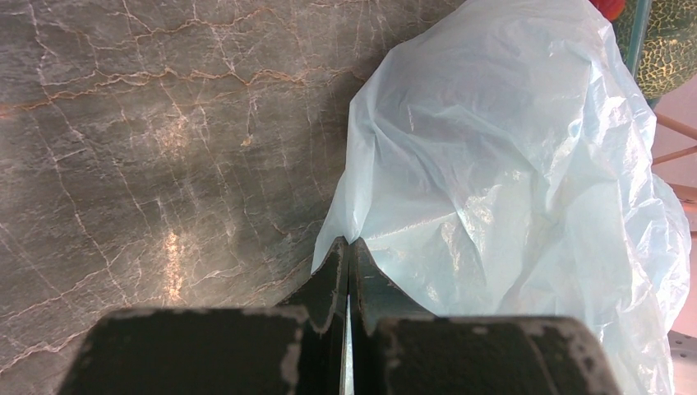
[request] Please tell me the depth of the spot at pixel 452,160 as seen from the camera. Reply in plain English.
[reply] Looks like 168 millimetres.
[request] From the spot at pixel 452,160, how far is the spot at pixel 413,190? Reply in plain English.
[reply] About 24 millimetres.
[request] depth from camera for the spot at pixel 306,155
Reply in plain English.
[reply] Close to 190 millimetres.
